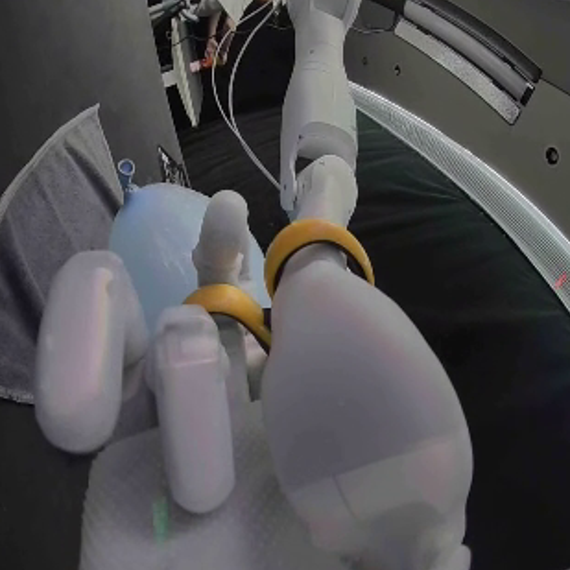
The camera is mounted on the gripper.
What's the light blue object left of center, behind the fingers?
It's a light blue balloon with a tied end.
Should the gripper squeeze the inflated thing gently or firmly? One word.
Gently
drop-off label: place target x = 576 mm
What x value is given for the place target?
The place target x is 576 mm.
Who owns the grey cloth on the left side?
Can't tell who owns the cloth from a photo.
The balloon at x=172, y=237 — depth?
0.2 metres
